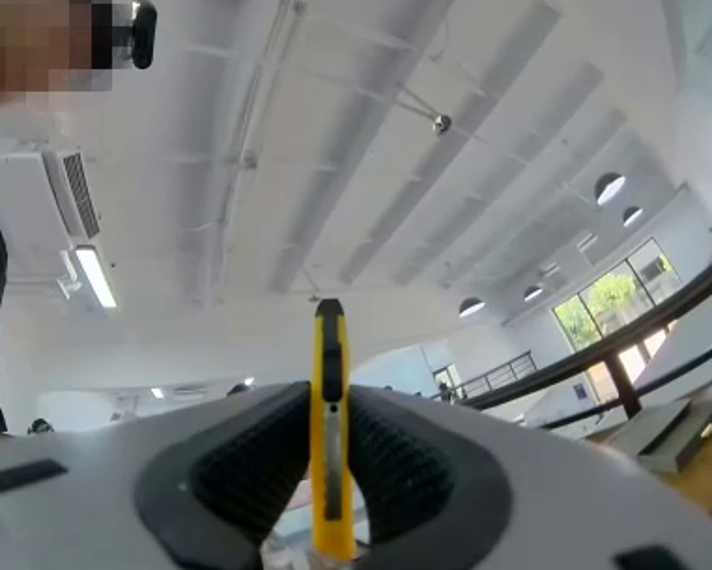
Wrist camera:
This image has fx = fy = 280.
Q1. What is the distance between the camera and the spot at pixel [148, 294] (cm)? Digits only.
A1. 396.3

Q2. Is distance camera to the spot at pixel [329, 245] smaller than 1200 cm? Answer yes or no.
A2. Yes

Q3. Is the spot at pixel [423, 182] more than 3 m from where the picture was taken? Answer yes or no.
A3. Yes

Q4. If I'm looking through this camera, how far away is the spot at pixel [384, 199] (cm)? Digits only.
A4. 449.2

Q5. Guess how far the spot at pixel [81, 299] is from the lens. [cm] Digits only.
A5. 331.8

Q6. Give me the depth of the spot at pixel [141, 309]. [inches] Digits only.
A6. 160.9

